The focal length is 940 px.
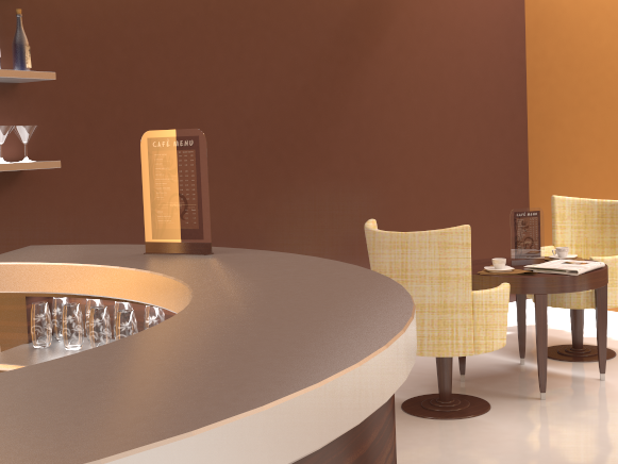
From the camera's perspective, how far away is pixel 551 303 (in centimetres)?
598

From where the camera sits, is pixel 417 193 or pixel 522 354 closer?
pixel 522 354

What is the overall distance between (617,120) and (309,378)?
19.5ft

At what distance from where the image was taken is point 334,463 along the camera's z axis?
1570 mm

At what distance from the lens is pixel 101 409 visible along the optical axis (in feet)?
4.34

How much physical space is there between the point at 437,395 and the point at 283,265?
279 centimetres

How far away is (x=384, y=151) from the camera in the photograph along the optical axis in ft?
22.0

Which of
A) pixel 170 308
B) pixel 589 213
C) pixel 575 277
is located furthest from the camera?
pixel 589 213

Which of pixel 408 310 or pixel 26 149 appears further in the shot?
pixel 26 149

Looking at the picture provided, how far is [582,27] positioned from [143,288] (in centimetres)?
525

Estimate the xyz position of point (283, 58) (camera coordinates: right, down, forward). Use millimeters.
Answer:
(-166, -1128, 6089)

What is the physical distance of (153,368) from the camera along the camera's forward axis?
155 centimetres

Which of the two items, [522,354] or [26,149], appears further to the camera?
[522,354]

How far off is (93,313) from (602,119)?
5.06 metres

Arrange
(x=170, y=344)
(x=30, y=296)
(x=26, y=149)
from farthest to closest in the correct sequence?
(x=26, y=149)
(x=30, y=296)
(x=170, y=344)

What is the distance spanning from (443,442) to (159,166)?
217cm

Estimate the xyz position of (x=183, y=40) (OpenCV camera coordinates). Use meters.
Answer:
(-0.74, -1.12, 5.51)

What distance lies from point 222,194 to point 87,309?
273cm

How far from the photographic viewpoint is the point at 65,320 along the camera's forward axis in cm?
300

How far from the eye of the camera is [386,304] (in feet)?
6.72

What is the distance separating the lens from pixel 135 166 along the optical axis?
527cm

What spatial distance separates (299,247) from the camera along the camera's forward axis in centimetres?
626

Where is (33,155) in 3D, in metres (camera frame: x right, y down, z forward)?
(-1.38, -0.38, 4.71)
